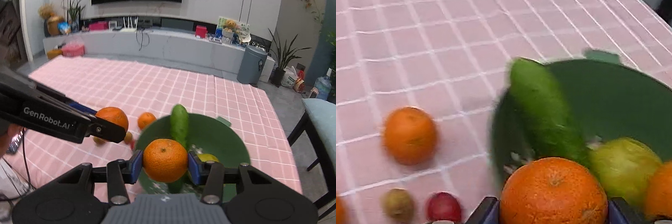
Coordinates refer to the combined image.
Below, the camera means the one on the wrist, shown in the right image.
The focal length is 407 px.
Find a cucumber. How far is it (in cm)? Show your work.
Position in the image: (548, 112)
Opposite edges: (522, 128), (568, 106)
Span in pixels = √((568 - 522)² + (128 - 106)²) = 51 px
Actual span ≈ 3.7 cm
Depth = focal length × actual span / span in pixels = 407 × 3.7 / 51 = 29.5 cm
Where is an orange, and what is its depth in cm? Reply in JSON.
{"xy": [554, 210], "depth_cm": 13.3}
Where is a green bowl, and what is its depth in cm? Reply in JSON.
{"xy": [643, 101], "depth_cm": 35.8}
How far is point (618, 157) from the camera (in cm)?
31.0
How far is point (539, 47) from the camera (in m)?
0.467
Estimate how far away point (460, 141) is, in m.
0.347
